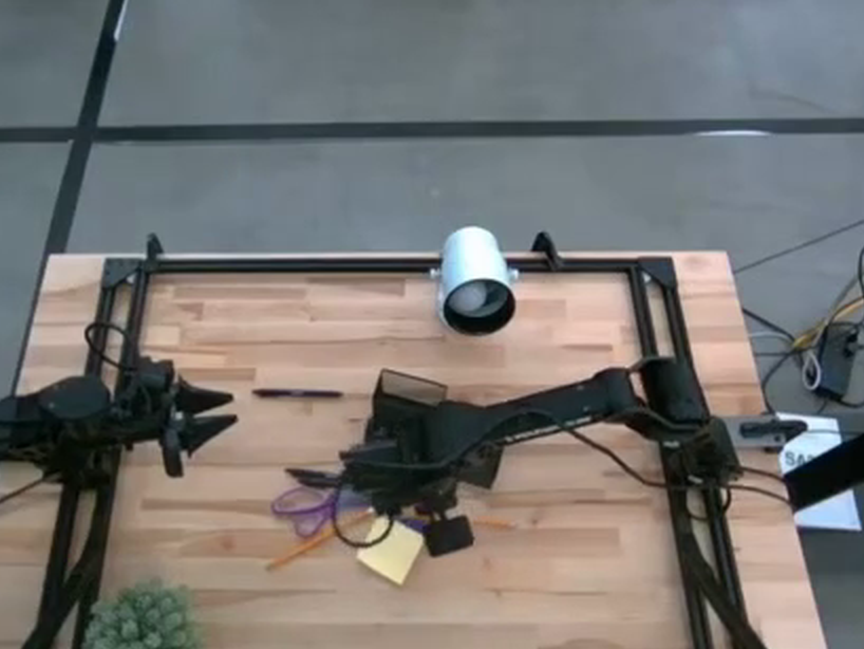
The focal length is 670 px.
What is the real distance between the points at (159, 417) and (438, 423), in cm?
36.8
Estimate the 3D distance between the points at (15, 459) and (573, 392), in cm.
73.8
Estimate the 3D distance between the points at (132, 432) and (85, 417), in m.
0.094
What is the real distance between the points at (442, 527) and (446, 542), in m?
0.019
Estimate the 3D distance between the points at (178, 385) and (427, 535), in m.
0.393
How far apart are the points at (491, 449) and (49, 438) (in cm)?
52.0
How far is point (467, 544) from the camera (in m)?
0.837
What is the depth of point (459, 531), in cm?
84.0
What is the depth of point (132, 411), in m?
0.854
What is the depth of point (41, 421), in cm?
83.1
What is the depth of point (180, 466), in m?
0.828
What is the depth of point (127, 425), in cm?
85.3
